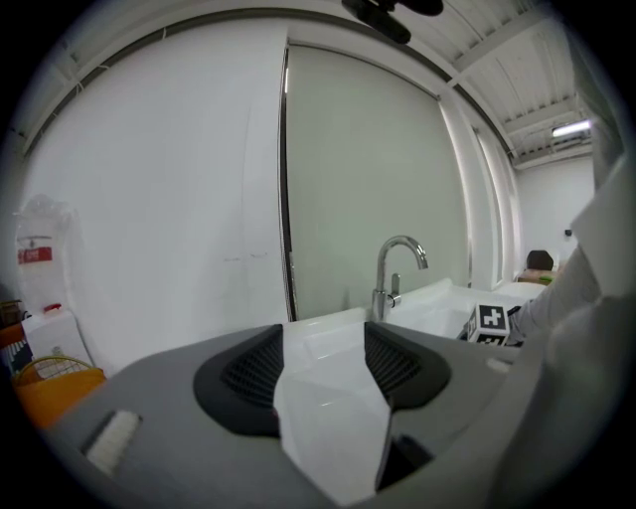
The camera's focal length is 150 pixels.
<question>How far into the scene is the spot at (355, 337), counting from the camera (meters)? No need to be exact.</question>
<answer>0.36 m</answer>
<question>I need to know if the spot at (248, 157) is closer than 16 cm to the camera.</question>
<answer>Nope</answer>
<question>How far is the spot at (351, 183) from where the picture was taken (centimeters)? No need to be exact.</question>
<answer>59 cm</answer>
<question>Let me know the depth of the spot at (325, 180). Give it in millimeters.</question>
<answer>562 mm</answer>
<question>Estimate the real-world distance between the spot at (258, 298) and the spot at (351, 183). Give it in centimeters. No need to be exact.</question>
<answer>56 cm</answer>
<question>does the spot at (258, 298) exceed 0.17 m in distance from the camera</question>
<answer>Yep</answer>
